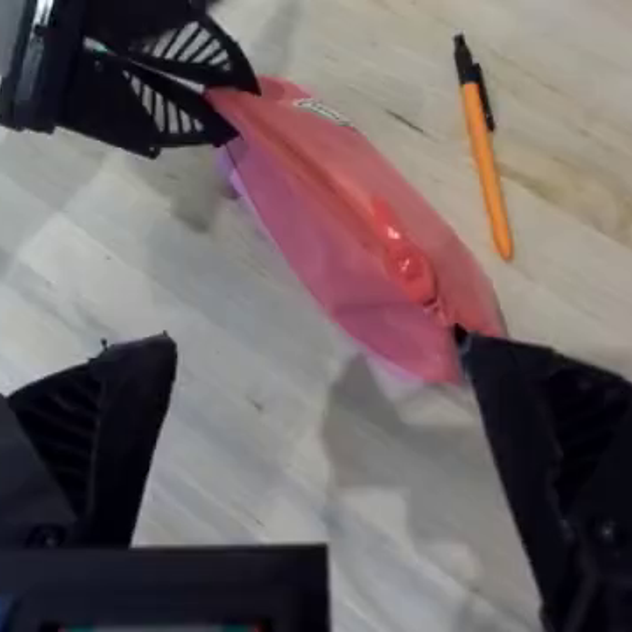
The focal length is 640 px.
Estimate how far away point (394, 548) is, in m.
0.40
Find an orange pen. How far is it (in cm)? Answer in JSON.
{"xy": [476, 102], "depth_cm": 40.0}
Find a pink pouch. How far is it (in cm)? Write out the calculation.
Position in the image: (383, 262)
Opposite edges: (225, 90), (452, 341)
Apparent size = √((452 - 225)² + (341 - 90)²) = 338 px
Actual size ≈ 18.1 cm
Depth = focal length · actual size / apparent size = 640 · 18.1 / 338 = 34.3 cm
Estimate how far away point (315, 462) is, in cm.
41.7
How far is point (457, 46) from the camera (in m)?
0.41
